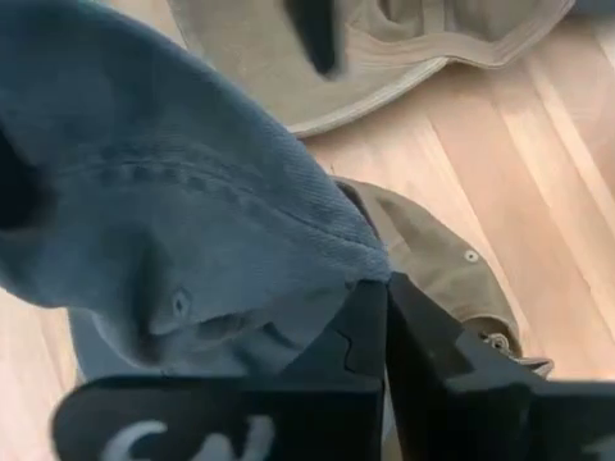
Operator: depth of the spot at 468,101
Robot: approx. 28.4cm
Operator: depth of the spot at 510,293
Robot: approx. 26.3cm
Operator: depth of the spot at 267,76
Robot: approx. 28.5cm
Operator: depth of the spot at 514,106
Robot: approx. 28.2cm
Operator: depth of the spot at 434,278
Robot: approx. 21.1cm
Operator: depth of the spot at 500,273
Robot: approx. 26.6cm
